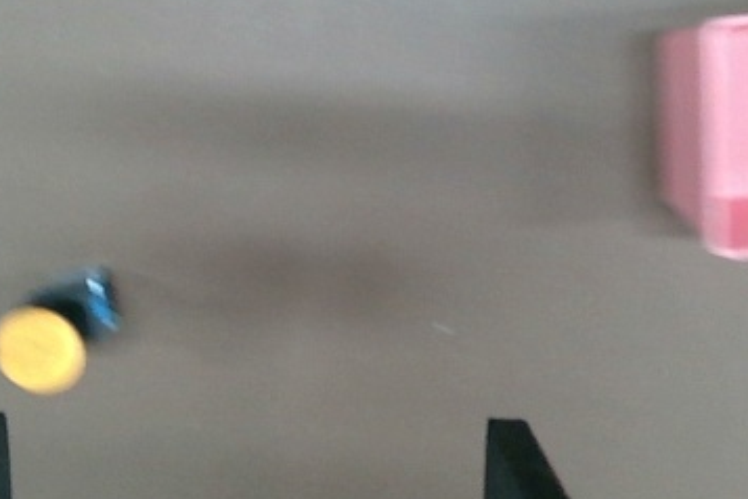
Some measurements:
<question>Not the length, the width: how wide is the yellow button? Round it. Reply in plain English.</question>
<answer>The estimated width of the yellow button is 4 cm.</answer>
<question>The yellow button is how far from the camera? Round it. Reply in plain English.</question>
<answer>Looking through the camera, the yellow button is about 37 cm away.</answer>
